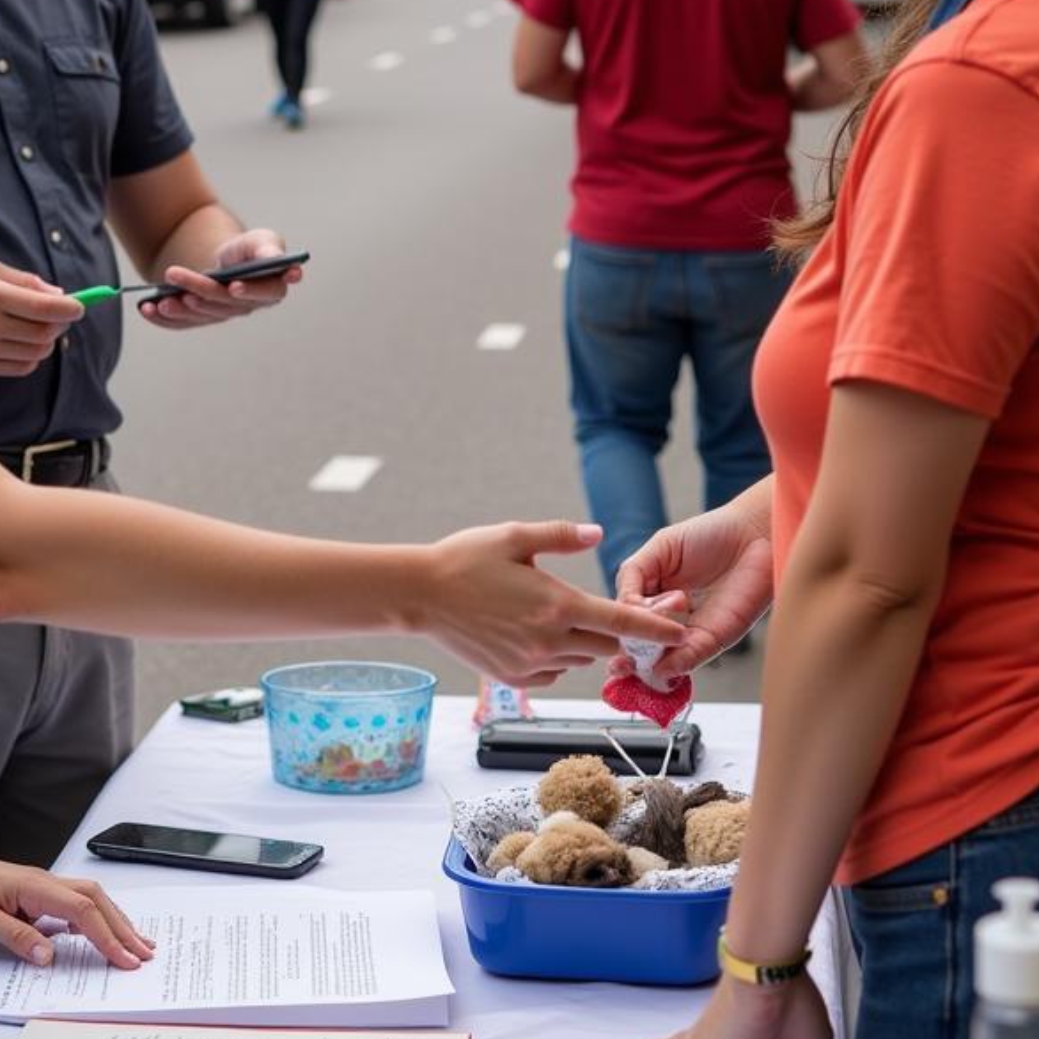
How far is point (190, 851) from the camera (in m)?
2.967
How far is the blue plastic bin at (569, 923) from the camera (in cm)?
256.8
